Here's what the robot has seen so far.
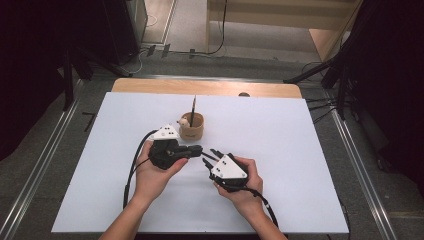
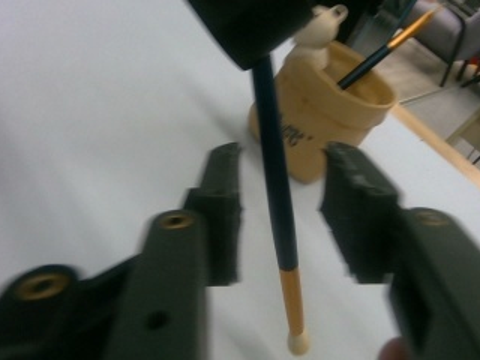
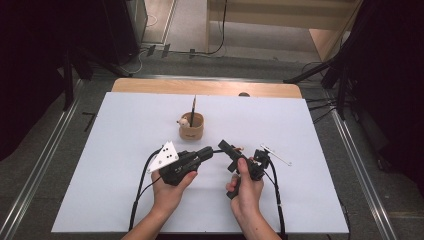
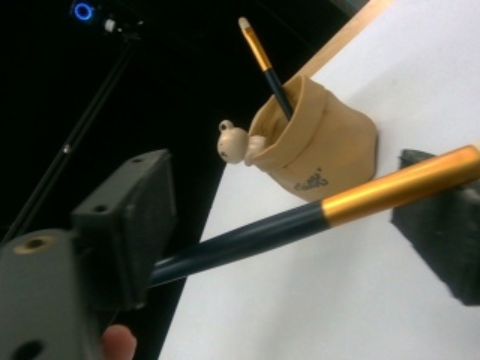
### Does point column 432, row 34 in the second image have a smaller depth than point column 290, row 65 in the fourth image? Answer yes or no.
No

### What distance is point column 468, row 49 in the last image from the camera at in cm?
20.0 centimetres

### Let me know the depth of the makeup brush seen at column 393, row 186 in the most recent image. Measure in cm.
6.9 centimetres

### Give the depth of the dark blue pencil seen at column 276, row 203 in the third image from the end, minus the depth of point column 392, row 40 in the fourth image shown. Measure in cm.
-19.6 centimetres

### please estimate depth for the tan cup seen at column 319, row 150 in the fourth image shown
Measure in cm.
21.7 centimetres

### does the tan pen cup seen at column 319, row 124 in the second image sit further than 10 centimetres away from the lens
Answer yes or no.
Yes

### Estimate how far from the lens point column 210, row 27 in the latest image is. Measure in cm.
135.5 centimetres

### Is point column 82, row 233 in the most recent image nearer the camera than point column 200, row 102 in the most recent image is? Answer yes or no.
Yes

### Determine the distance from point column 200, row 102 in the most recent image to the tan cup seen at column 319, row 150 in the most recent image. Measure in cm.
126.5 centimetres

